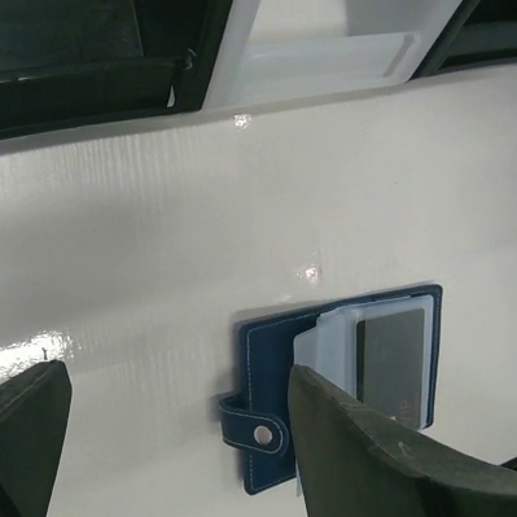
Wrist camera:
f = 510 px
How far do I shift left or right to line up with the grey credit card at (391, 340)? Right 5.1 inches.
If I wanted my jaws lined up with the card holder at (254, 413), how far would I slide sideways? Right 1.4 inches.
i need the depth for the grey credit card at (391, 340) 12.5 inches.
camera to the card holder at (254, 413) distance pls 10.0 inches.
